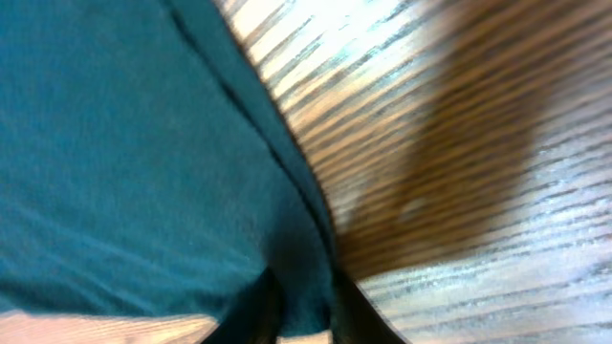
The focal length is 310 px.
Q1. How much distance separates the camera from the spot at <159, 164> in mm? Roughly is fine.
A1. Approximately 92mm.

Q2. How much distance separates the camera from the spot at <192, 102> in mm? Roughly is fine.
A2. Approximately 76mm.

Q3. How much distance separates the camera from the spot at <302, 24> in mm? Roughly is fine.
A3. Approximately 61mm.

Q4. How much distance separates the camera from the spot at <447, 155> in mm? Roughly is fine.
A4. Approximately 66mm.

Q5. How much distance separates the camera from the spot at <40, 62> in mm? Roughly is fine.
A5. Approximately 85mm.

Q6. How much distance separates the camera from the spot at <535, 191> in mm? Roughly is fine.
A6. Approximately 64mm.

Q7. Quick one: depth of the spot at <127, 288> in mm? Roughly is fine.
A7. Approximately 139mm.

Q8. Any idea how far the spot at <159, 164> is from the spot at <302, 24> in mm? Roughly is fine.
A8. Approximately 59mm.

